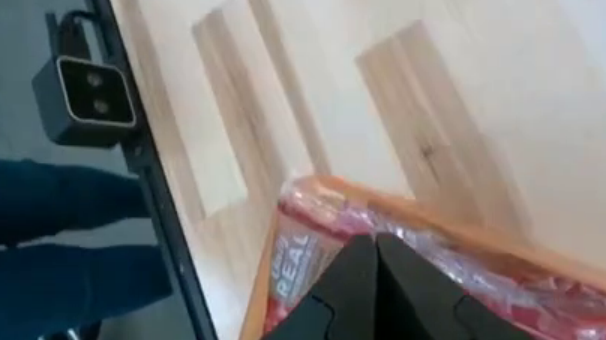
- Is it more than 12 centimeters from the camera to the spot at pixel 455,220?
- yes
- From where this photo was taken, how far away is the spot at pixel 41,282?
- ~72.9 centimeters
- How much is the distance from the spot at pixel 455,220 to the spot at pixel 41,282?
- ~70.0 centimeters
- The spot at pixel 233,247 or the spot at pixel 530,96, which one's closer?
- the spot at pixel 530,96
- How far is the spot at pixel 557,56 away from the spot at pixel 270,83?
- ~14.3 centimeters
- For this image, determine the depth of the spot at pixel 422,63.
- ~22.5 centimeters
- Find the depth of the spot at pixel 557,56.
- ~19.6 centimeters
- Judge whether the spot at pixel 270,83 lies more than 11 centimeters away from the camera.
- yes
